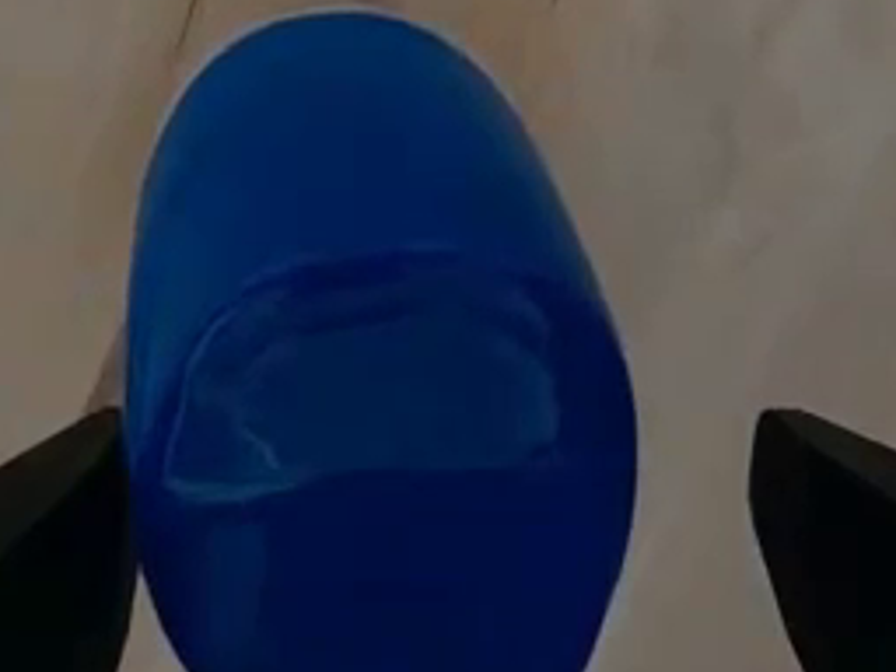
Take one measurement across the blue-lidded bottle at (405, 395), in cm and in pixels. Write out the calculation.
Actual size ~ 3.9 cm
Endpoints: (127, 395), (628, 395)
Size in pixels = 628 - 127 = 501 px
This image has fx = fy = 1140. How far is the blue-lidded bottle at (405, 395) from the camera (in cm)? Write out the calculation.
Depth = focal length * actual size / size in pixels = 1140 * 3.9 / 501 = 8.9 cm
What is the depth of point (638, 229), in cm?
17.4
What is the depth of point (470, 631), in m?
0.088
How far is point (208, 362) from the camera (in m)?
0.085
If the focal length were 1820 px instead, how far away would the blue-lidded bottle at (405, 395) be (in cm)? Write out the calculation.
Depth = focal length * actual size / size in pixels = 1820 * 3.9 / 501 = 14.2 cm
